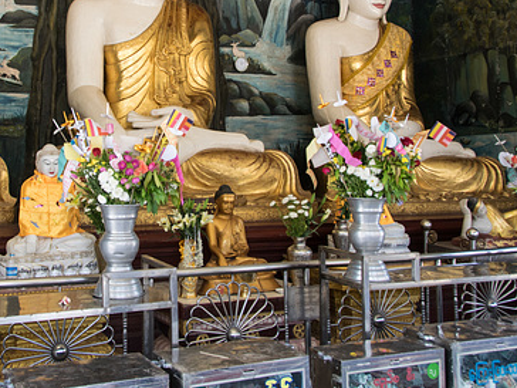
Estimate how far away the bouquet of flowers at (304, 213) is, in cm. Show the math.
Endpoints: (271, 206), (327, 206)
Actual size: about 34.5 cm
Size in pixels = 327 - 271 = 56 px
Focal length: about 710 px
Distance = focal length * actual size / size in pixels = 710 * 34.5 / 56 = 437.4 cm
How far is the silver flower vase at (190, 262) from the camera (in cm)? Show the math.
Endpoints: (190, 238), (190, 299)
Actual size: about 34.7 cm
Size in pixels = 299 - 238 = 61 px
Distance = focal length * actual size / size in pixels = 710 * 34.7 / 61 = 403.9 cm
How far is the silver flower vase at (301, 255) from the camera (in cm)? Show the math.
Endpoints: (298, 237), (301, 285)
Actual size: about 28.9 cm
Size in pixels = sqrt((301 - 298)^2 + (285 - 237)^2) = 48 px
Distance = focal length * actual size / size in pixels = 710 * 28.9 / 48 = 427.5 cm
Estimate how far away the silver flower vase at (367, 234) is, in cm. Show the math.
Endpoints: (370, 197), (370, 281)
Actual size: about 32.7 cm
Size in pixels = 281 - 197 = 84 px
Distance = focal length * actual size / size in pixels = 710 * 32.7 / 84 = 276.4 cm
